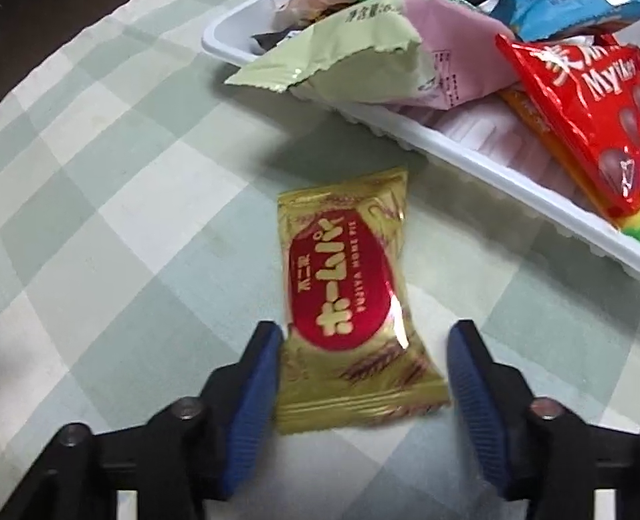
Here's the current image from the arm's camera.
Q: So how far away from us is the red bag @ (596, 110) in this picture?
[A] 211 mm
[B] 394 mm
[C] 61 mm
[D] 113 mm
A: D
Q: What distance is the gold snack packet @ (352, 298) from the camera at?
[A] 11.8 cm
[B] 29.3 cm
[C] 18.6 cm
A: A
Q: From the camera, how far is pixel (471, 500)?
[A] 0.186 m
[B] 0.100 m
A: B
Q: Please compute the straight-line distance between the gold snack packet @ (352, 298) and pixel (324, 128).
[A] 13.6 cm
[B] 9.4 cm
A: B
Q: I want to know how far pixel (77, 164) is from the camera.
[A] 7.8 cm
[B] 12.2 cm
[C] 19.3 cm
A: C
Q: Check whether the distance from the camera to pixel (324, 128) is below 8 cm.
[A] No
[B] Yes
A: A
